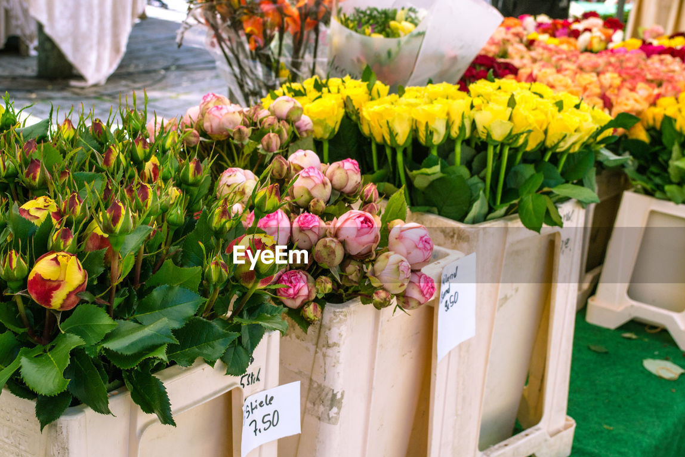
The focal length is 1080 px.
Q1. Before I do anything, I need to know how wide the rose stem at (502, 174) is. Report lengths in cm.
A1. 0.6 cm

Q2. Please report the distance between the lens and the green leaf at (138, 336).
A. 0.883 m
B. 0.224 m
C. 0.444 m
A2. A.

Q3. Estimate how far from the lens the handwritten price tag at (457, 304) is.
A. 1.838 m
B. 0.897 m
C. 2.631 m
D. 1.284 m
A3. D.

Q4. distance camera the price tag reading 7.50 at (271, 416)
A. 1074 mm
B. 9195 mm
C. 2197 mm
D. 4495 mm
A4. A.

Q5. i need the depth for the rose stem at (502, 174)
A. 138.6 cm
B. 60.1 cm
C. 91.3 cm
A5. A.

